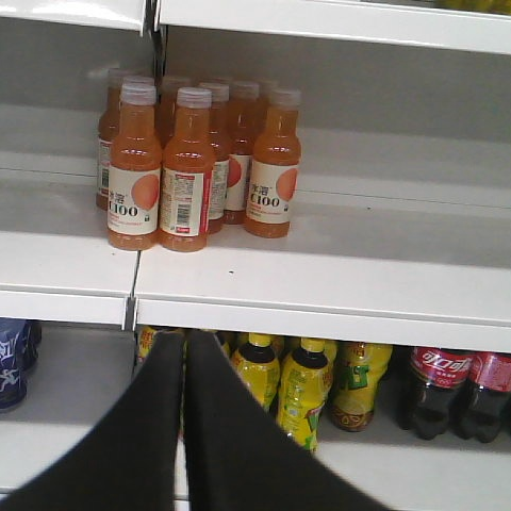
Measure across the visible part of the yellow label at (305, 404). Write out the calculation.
Physical span ~ 5.5 cm
Edge pixels: (279, 399), (322, 408)
Span in the image = sqrt((322 - 279)**2 + (408 - 399)**2) = 44 px
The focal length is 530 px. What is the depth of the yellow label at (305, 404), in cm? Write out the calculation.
Distance = focal length * physical span / span in the image = 530 * 5.5 / 44 = 66.2 cm
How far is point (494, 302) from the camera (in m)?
0.616
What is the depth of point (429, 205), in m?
0.876
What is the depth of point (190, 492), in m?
0.107
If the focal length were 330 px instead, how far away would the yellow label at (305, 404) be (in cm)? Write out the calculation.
Distance = focal length * physical span / span in the image = 330 * 5.5 / 44 = 41.2 cm
